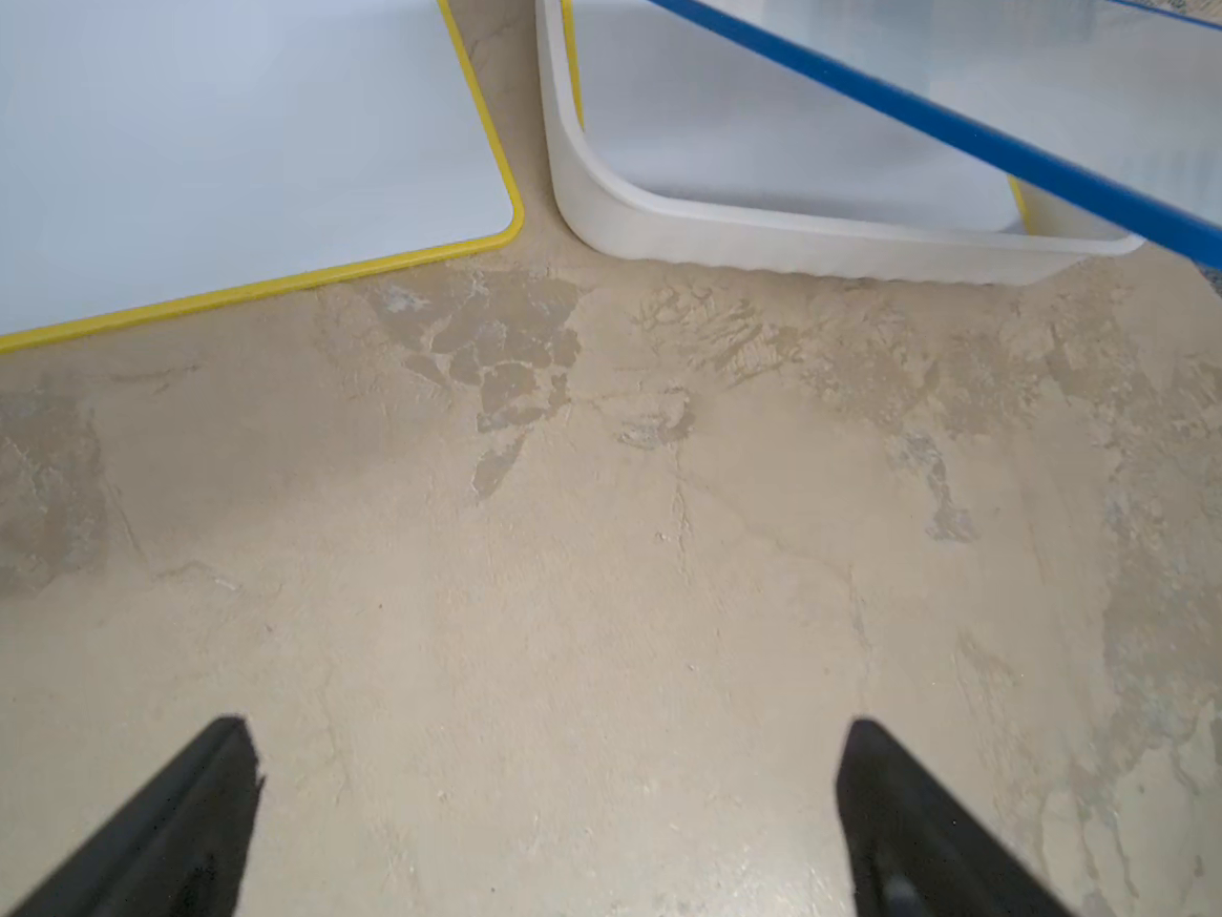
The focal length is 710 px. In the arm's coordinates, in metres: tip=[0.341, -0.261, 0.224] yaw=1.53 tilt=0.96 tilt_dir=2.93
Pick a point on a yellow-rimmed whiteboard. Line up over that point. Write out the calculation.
Yellow-rimmed whiteboard: pixel (120, 132)
Going straight down, the gripper lands at: (430, 744)
Offset right in the picture ≈ -0.165 m
Offset up in the picture ≈ 0.242 m
Picture right, in the arm's axes = (cos(yaw), sin(yaw)) = (cos(1.53), sin(1.53)) = (0.041, 0.999)
Picture up, in the arm's axes = (-sin(yaw), cos(yaw)) = (-0.999, 0.041)
Move = offset right × picture right + offset up × picture up = -0.165 × (0.041, 0.999) + 0.242 × (-0.999, 0.041) = (-0.249, -0.155) m
New position = tip + move = (0.341, -0.261) + (-0.249, -0.155) = (0.092, -0.416) m
Length of the move = √((-0.249)² + (-0.155)²) = 0.293 m
Lined up before moving (within 0.02 m)? 0.293 ≥ 0.02, so no
